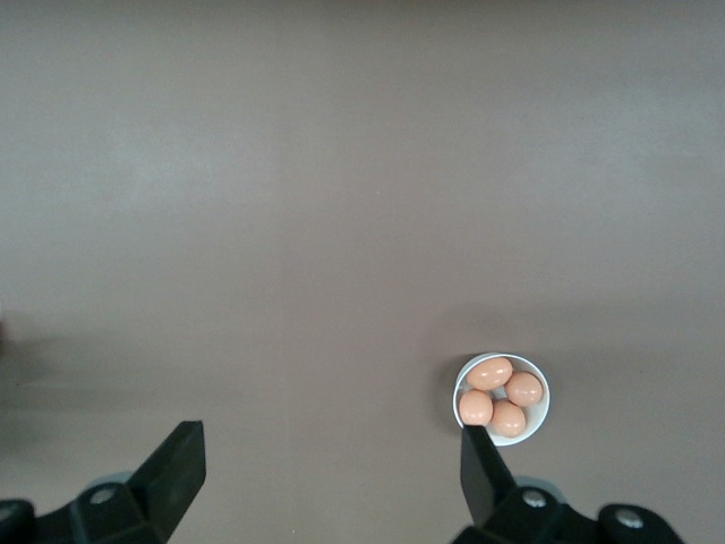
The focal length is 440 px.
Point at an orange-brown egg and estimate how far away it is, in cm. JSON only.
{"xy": [510, 419], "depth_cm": 53.5}
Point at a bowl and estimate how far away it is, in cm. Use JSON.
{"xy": [535, 413], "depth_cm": 55.2}
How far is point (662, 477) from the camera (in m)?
0.598
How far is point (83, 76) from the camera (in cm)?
53.8
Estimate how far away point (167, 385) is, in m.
0.590
